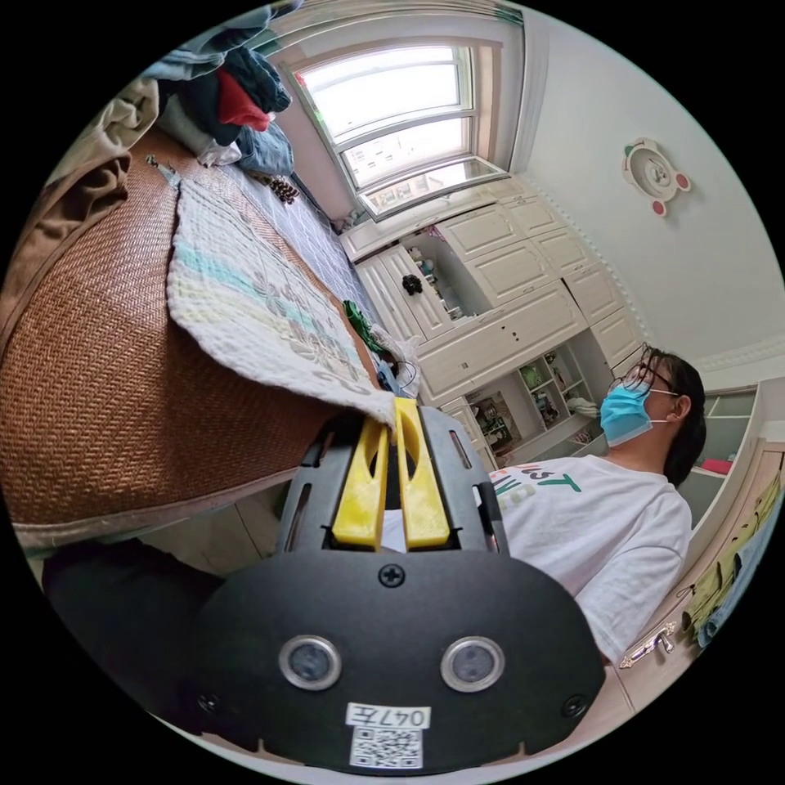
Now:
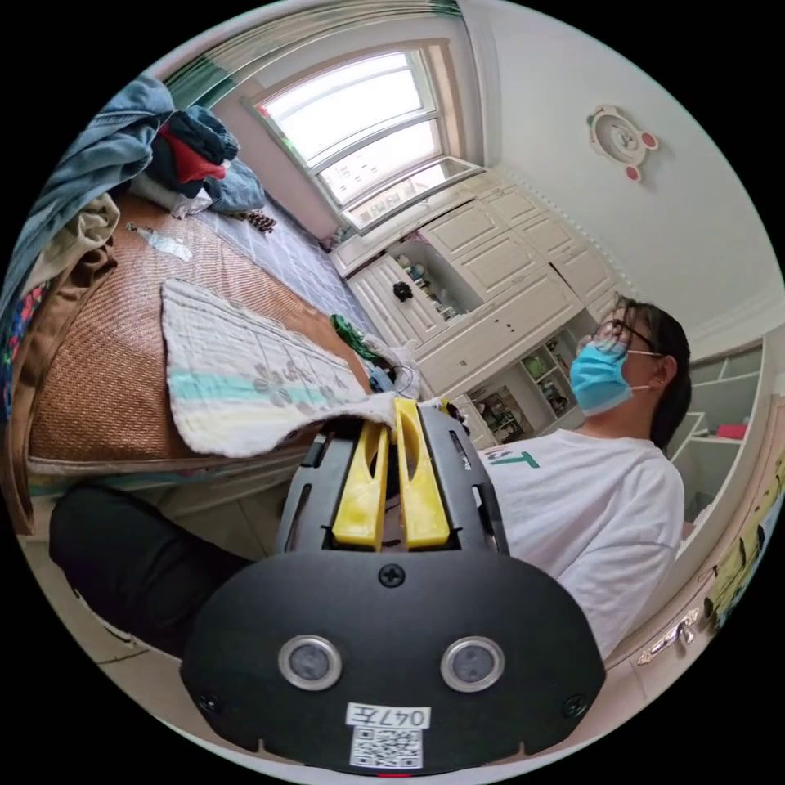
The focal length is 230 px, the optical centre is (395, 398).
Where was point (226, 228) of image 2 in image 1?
[251, 189]
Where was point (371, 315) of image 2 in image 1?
[377, 305]
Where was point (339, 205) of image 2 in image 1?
[357, 187]
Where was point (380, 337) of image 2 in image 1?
[385, 328]
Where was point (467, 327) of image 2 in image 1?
[473, 330]
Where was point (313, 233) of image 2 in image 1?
[326, 212]
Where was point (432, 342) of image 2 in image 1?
[437, 340]
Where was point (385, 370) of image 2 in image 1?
[389, 364]
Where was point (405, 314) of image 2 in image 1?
[412, 308]
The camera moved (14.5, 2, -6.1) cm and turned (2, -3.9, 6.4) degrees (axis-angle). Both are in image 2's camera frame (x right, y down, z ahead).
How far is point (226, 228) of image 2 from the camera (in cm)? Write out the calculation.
Match in image 1: (251, 189)
Lens distortion: too large to triangulate
Estimated depth: about 74.9 cm
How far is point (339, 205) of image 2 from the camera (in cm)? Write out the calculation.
Match in image 1: (357, 187)
Lens distortion: too large to triangulate
Estimated depth: about 295.6 cm
